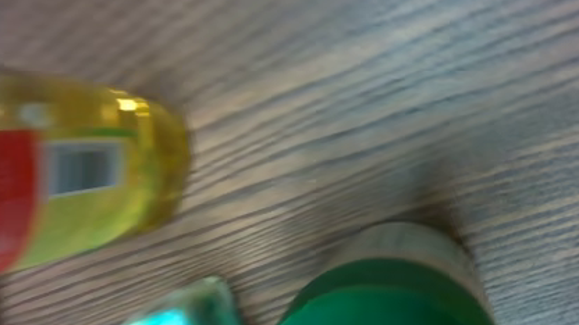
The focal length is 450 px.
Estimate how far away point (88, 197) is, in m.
0.142
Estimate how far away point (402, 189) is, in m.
0.183
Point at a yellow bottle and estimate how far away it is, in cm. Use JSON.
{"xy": [52, 154], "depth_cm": 12.7}
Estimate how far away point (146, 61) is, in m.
0.190
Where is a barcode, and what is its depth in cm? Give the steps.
Position in the image: (84, 161)
Edge pixels: (83, 140), (86, 190)
Apparent span = √((86 − 83)² + (190 − 140)²) = 50 px
Physical span ≈ 1.5 cm
Distance = focal length × physical span ÷ apparent span = 450 × 1.5 ÷ 50 = 13.5 cm
